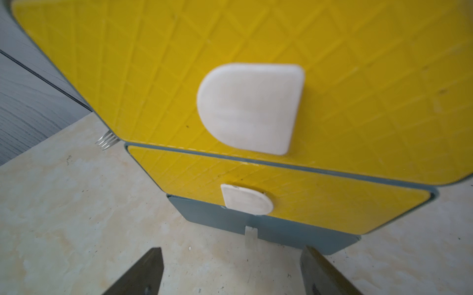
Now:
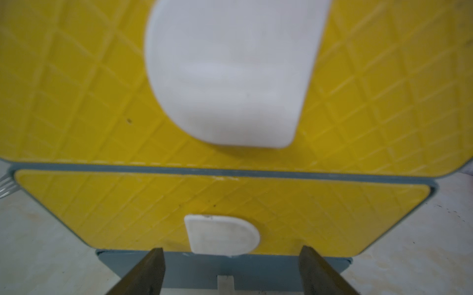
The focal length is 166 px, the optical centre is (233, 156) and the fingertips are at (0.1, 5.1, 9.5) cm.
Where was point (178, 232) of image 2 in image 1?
[217, 192]
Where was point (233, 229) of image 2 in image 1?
[253, 198]
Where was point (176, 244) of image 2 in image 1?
[216, 199]
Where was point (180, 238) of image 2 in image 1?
[218, 196]
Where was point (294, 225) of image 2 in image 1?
[303, 202]
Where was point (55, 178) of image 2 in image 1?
[147, 151]
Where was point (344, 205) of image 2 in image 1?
[342, 194]
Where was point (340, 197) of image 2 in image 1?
[340, 188]
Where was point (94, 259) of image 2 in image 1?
[165, 199]
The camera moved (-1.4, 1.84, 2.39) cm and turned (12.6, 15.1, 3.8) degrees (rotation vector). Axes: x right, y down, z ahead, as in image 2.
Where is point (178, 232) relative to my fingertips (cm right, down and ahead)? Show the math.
Same point in image 1: (217, 192)
Lens distortion: small
Corrected for the turn = (217, 192) rotated by (-12.6, -15.1, -3.8) degrees = (171, 240)
Parallax in y = 240 - 232 = 8 px, too small to triangulate
Depth by eye ≈ 10.6 cm
Right of the camera ≈ -3.5 cm
Down from the camera ≈ 4.6 cm
From the fingertips = (right, down, depth) - fingertips = (-3.5, 4.6, 10.6) - (0.1, 5.1, 9.5) = (-3.6, -0.5, 1.1) cm
Between the fingers? maybe
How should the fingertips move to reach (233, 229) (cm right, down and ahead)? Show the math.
Same point in image 1: (253, 198)
Lens distortion: small
Corrected for the turn = (253, 198) rotated by (-12.6, -15.1, -3.8) degrees = (213, 240)
Parallax in x = 213 - 233 = -20 px
Pixels from centre = 213 - 233 = -20 px
Depth = (focal length × move right - pixels from centre × move ahead) / parallax = (166 × (-1.4) - (-20) × 2.39) / (-20) = (-232.4 - (-47.8)) / (-20) = -184.6 / (-20) = 9.2 cm
Right of the camera ≈ 0.0 cm
Down from the camera ≈ 3.8 cm
From the fingertips = (right, down, depth) - fingertips = (0.0, 3.8, 9.2) - (0.1, 5.1, 9.5) = (-0.1, -1.3, -0.3) cm
Between the fingers? maybe
